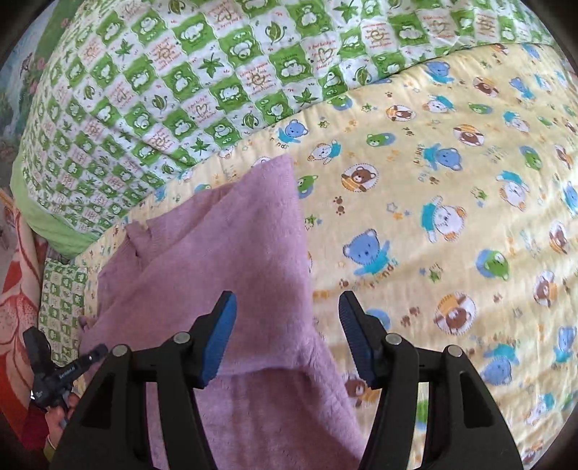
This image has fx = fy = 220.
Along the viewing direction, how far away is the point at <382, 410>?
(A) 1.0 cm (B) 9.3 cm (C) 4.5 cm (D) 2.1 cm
(C) 4.5 cm
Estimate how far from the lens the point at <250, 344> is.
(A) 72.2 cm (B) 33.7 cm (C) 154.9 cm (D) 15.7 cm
(D) 15.7 cm
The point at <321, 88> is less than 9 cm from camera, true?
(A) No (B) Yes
(A) No
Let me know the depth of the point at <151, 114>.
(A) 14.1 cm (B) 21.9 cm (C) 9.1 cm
(B) 21.9 cm
